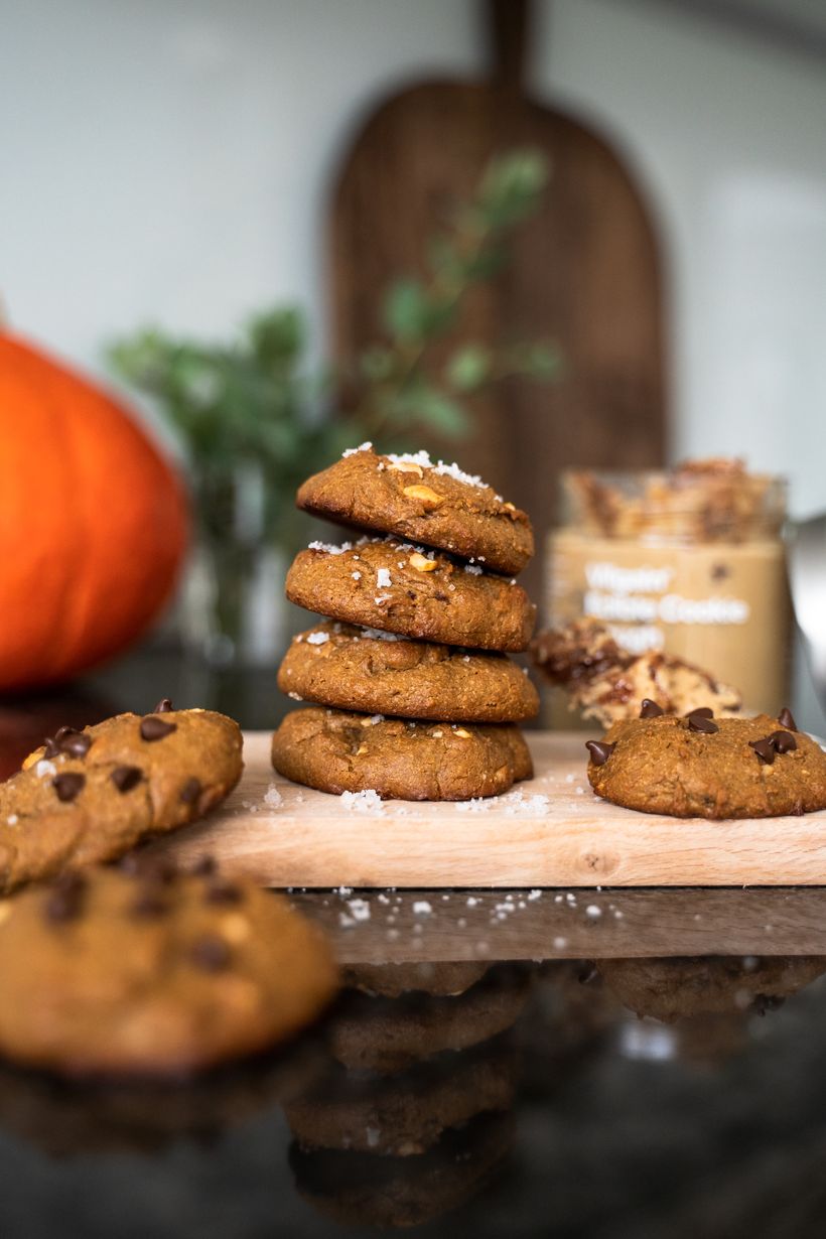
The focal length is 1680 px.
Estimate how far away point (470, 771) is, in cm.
46.2
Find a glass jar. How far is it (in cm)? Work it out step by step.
Pixel: (680, 569)
Opposite edges: (563, 495), (789, 634)
Size in the image = √((789 - 563)² + (634 - 495)²) = 265 px
Actual size ≈ 9.4 cm
Distance from the camera = focal length · actual size / size in the image = 1680 · 9.4 / 265 = 59.6 cm
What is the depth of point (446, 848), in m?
0.44
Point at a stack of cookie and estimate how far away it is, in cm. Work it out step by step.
Pixel: (409, 635)
Opposite edges: (404, 798), (416, 453)
Size in the image = √((416 - 404)² + (798 - 453)²) = 345 px
Actual size ≈ 9.5 cm
Distance from the camera = focal length · actual size / size in the image = 1680 · 9.5 / 345 = 46.3 cm
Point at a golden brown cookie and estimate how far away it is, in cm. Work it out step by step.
Pixel: (399, 754)
Opposite edges: (273, 747), (530, 765)
Size in the image = √((530 - 273)² + (765 - 747)²) = 258 px
Actual size ≈ 7.1 cm
Distance from the camera = focal length · actual size / size in the image = 1680 · 7.1 / 258 = 46.2 cm
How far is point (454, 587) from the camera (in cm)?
46.2
